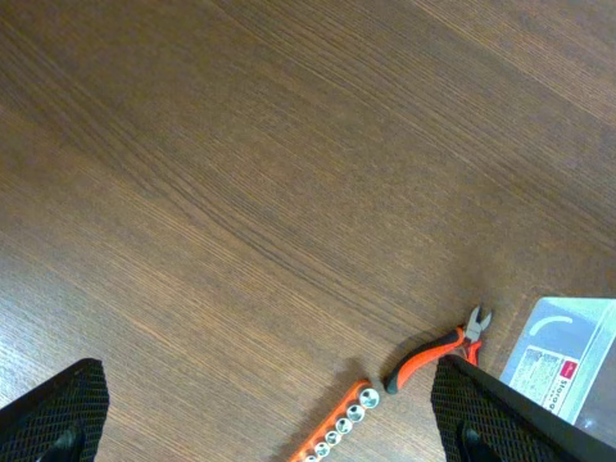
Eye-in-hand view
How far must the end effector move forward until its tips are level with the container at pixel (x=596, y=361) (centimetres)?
About 13.1 centimetres.
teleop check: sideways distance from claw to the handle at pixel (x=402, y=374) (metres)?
0.109 metres to the right.
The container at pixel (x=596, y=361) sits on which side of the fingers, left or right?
Right.
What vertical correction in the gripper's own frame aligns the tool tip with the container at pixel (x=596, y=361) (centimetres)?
11.9 centimetres down.
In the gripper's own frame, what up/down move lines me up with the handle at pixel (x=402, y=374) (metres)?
0.191 metres down.
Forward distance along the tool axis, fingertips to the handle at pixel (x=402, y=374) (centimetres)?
About 19.3 centimetres.
